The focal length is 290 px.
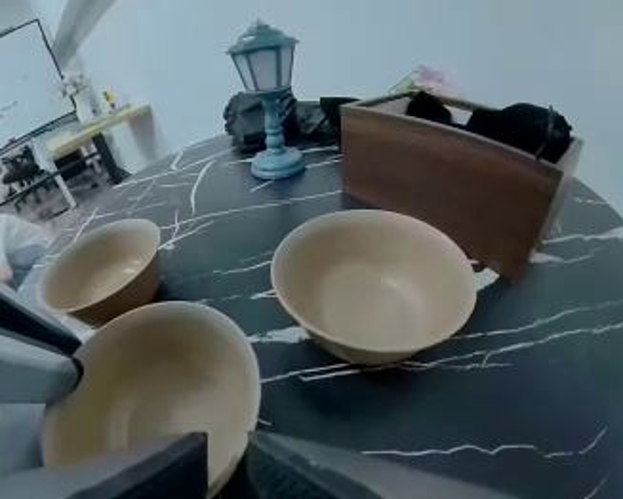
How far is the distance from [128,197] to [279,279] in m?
0.364

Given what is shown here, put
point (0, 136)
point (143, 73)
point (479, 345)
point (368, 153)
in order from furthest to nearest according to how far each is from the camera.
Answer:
point (0, 136)
point (143, 73)
point (368, 153)
point (479, 345)

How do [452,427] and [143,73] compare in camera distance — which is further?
[143,73]

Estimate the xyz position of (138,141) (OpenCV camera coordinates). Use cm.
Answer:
(-113.6, -78.7, 170.8)

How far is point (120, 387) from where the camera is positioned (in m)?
0.123

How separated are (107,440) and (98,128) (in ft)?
5.474

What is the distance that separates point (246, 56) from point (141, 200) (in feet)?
0.799

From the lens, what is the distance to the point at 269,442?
8.9cm

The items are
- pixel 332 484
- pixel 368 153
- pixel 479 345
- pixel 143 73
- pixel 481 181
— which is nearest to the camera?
pixel 332 484

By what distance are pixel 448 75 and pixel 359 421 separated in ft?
1.955

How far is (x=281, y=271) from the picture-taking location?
0.565 feet

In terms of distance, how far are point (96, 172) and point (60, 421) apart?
3.445 meters

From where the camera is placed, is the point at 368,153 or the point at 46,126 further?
the point at 46,126

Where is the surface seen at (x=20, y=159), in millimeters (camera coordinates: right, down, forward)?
(-2881, -1101, 1984)

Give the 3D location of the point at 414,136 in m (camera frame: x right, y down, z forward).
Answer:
(0.086, -0.093, 0.240)

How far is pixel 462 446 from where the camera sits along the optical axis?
5.14 inches

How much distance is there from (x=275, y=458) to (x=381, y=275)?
0.501 ft

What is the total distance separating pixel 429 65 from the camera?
518mm

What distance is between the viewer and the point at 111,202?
0.387 metres

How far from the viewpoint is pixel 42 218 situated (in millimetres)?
2051

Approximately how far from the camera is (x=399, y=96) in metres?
0.324

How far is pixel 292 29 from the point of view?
0.648 metres

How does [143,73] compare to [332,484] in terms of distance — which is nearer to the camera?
[332,484]
